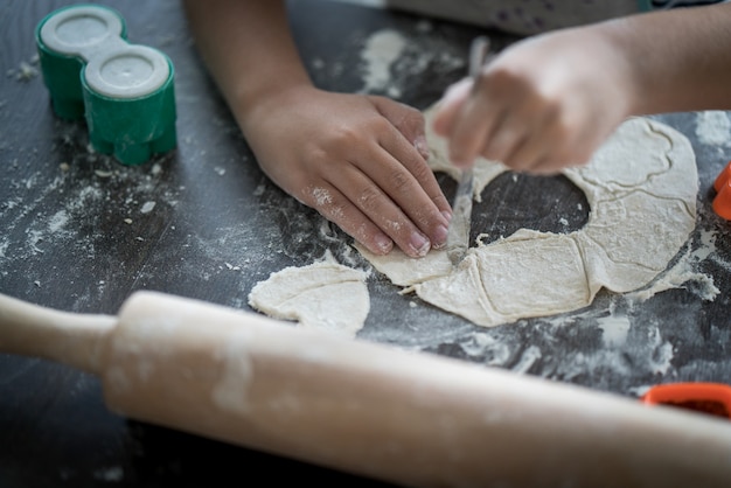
the cut dough scrap seen at <573, 260> how wide
Options: 266 millimeters | 161 millimeters
161 millimeters
How far into the scene is the cut dough scrap seen at <573, 260>, counting from the camera?
Options: 1380 millimeters | 813 millimeters
813 millimeters
